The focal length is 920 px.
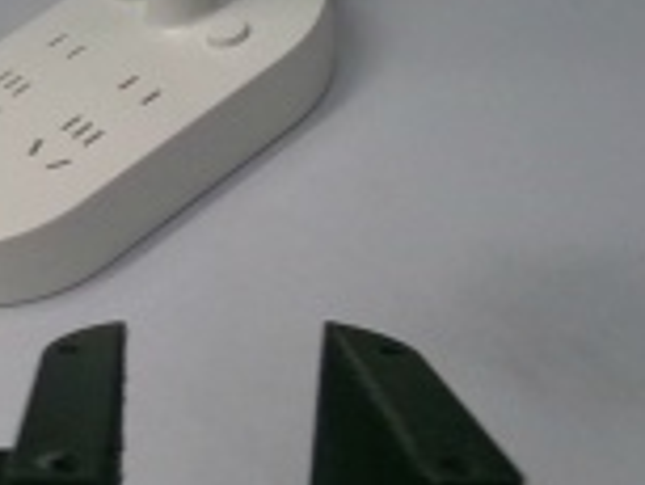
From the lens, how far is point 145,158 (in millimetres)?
281

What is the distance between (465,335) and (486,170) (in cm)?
6.4

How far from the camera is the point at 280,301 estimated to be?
274 millimetres

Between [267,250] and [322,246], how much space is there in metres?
0.017

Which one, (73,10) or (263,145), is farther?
(73,10)

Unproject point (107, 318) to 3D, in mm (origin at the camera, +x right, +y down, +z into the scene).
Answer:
(-66, 23, 277)

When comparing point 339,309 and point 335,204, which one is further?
point 335,204

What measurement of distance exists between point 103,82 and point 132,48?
0.019 m

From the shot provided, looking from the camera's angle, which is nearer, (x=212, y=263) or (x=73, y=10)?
(x=212, y=263)

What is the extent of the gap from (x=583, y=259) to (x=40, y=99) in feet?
0.586

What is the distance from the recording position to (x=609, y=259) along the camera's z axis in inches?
10.72

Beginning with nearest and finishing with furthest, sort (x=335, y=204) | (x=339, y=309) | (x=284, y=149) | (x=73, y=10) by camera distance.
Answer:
(x=339, y=309) < (x=335, y=204) < (x=284, y=149) < (x=73, y=10)

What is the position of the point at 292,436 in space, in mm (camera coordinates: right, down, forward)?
(-8, 51, 242)

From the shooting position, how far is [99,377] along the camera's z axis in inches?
3.53

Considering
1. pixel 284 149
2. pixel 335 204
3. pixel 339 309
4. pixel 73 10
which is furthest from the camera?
pixel 73 10

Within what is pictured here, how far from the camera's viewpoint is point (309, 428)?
243mm

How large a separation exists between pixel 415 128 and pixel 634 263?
84mm

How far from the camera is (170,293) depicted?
0.280m

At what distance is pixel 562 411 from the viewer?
0.791 ft

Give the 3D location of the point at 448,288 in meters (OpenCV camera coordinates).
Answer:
(0.034, 0.014, 0.271)

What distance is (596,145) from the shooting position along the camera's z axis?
304mm

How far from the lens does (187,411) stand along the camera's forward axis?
250mm

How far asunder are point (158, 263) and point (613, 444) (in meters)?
0.140
